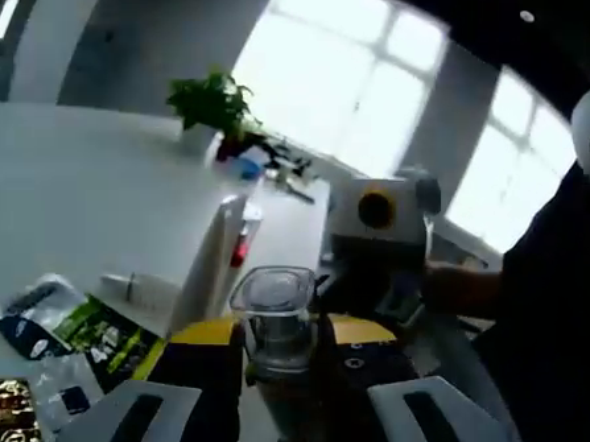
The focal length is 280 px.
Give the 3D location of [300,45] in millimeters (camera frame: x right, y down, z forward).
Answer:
(74, -1561, 2156)

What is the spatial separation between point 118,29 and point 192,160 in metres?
2.583

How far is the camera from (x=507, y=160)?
2.220 meters

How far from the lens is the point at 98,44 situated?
201.8cm

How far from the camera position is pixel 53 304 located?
0.195m

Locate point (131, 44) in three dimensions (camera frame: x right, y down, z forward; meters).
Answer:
(-1.656, -1.792, 2.076)

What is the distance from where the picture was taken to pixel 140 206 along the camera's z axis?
470mm

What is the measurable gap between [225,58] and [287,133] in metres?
0.923

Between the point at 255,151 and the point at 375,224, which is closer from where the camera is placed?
the point at 375,224

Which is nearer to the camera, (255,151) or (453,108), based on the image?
(255,151)

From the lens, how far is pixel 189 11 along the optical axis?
2.021 metres

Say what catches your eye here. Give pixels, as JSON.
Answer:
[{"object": "clear-capped bottle", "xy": [272, 322]}]

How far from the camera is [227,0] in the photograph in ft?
6.580

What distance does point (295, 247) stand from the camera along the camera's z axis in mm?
647

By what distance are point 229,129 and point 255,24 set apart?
177.0 cm

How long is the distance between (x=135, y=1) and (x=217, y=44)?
3.962 feet

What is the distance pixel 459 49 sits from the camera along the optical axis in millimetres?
1994
